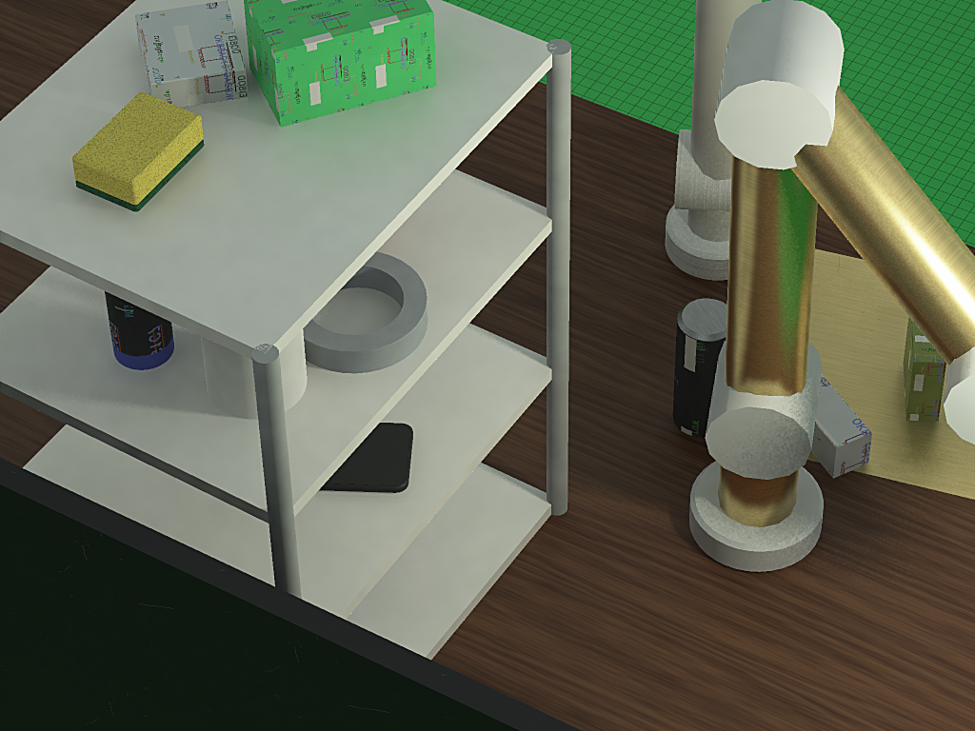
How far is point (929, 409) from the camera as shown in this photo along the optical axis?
273.3 cm

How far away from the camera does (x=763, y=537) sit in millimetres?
2606

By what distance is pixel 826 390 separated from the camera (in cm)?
271.6

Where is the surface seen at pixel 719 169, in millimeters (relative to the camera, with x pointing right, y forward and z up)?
(215, 2788, 181)

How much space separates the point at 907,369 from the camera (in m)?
2.743

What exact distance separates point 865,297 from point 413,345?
0.689 meters

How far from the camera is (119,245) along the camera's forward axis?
215.0 centimetres

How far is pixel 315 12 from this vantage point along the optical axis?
221.5cm

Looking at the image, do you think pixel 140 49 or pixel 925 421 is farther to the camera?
pixel 925 421

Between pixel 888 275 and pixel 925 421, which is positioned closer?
pixel 888 275

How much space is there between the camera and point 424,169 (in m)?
2.201

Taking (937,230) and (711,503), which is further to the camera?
(711,503)

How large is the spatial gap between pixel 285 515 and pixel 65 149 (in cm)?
31.8

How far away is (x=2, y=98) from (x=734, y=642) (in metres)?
1.009

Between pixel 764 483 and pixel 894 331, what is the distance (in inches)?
12.63

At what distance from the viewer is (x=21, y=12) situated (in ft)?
10.405

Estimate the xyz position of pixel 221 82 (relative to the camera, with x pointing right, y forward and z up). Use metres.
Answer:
(-0.199, 2.244, 0.211)

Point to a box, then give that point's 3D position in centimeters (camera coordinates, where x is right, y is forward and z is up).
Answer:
(338, 53), at (-10.9, 220.7, 22.9)
